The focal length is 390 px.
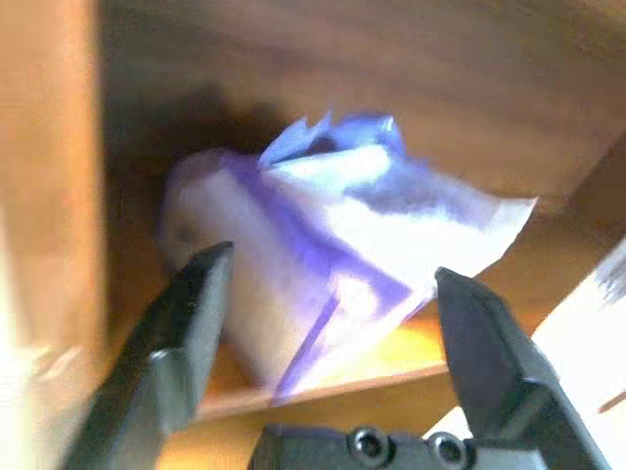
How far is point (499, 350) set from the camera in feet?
0.26

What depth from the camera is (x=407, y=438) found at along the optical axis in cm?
6.6

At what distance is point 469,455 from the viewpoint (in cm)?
6.5

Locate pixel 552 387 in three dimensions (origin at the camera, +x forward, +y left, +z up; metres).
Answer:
(0.071, -0.045, -0.028)

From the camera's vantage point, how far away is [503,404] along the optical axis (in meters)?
0.08

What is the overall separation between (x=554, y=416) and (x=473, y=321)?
27 millimetres

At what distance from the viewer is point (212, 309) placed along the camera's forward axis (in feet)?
0.29

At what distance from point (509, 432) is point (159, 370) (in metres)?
0.07

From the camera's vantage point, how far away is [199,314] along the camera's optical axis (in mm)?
79

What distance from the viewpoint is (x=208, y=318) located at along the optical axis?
0.09 meters

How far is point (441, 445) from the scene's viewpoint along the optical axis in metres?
0.07

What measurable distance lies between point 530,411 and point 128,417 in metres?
0.07

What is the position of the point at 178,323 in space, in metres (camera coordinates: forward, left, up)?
(0.075, 0.026, -0.017)

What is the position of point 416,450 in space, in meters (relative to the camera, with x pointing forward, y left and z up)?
(0.065, -0.018, -0.036)

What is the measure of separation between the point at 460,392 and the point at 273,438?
0.188 ft

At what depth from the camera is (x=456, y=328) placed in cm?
10.3

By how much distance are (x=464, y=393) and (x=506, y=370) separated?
0.02 m

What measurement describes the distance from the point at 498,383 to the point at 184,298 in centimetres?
6.8
